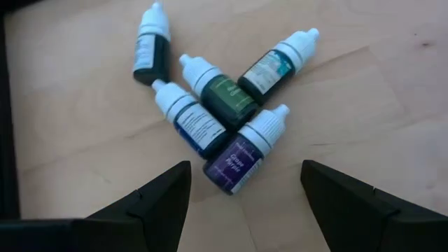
Does reaching the white cap at (199, 72) mean moving the hand left or right?
left
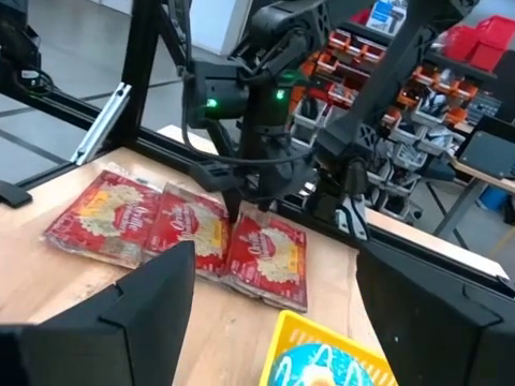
Does reaching the blue iced doughnut at (314, 364) mean moving the hand left or right?
right
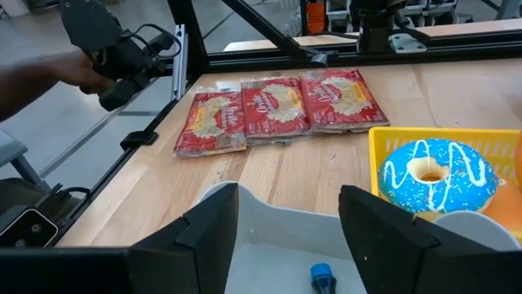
Does reaching the blue-iced donut at (437, 178) mean moving the hand left or right?
right
